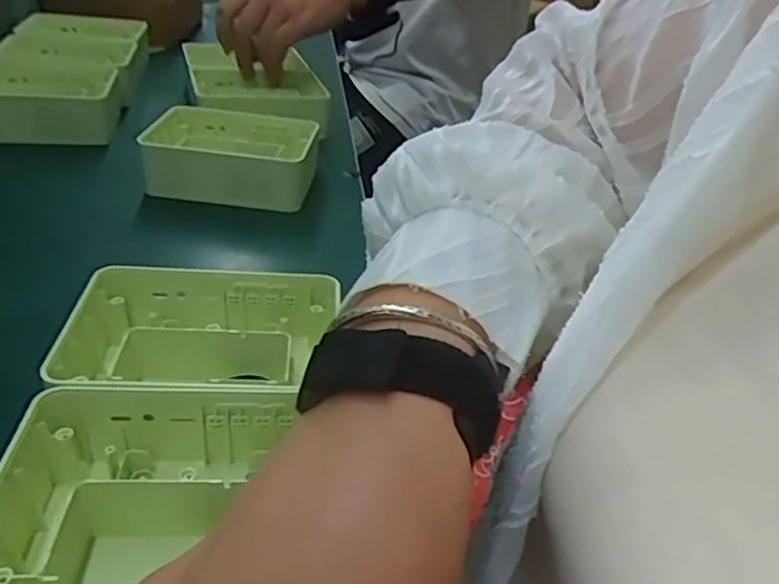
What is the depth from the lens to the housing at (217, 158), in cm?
59.6
